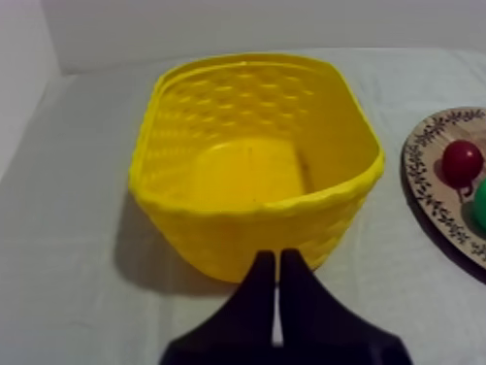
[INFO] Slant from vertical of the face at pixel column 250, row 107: 8 deg
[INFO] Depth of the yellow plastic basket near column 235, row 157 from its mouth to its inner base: 11 centimeters
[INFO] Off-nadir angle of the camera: 46 deg
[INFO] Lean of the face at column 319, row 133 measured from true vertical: 15 deg
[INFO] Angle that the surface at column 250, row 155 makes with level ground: 2 deg
